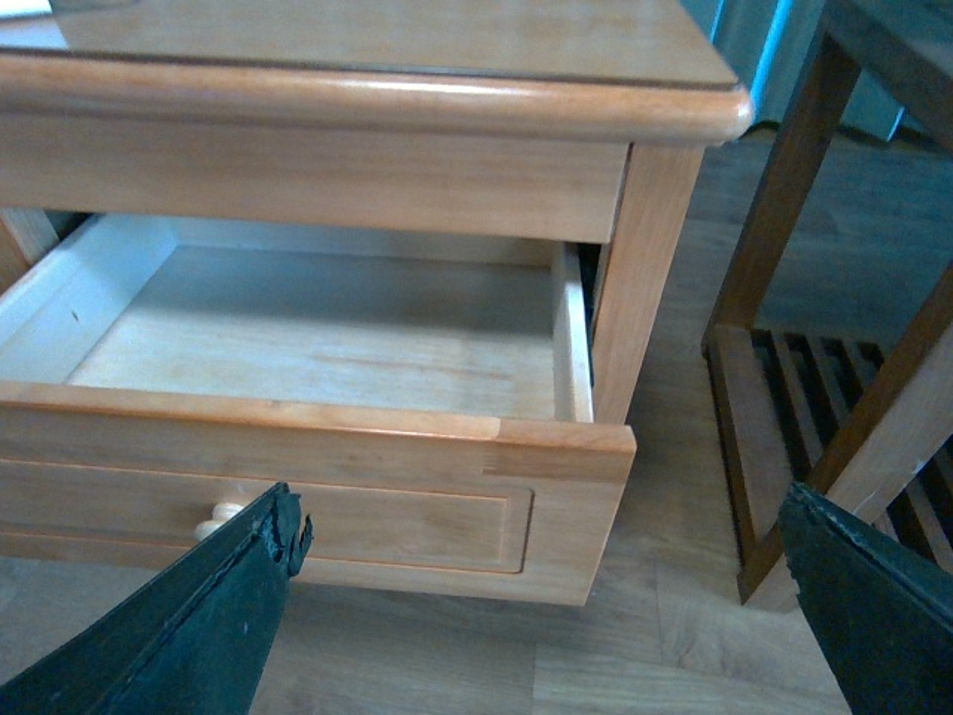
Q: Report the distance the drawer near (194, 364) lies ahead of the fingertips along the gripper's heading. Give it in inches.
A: Still 11.6 in.
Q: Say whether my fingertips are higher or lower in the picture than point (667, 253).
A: In the picture, the fingertips appear lower than point (667, 253).
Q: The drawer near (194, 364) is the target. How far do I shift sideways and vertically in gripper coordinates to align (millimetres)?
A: Move 214 mm left and 144 mm down.
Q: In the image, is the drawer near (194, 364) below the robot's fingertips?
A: No.
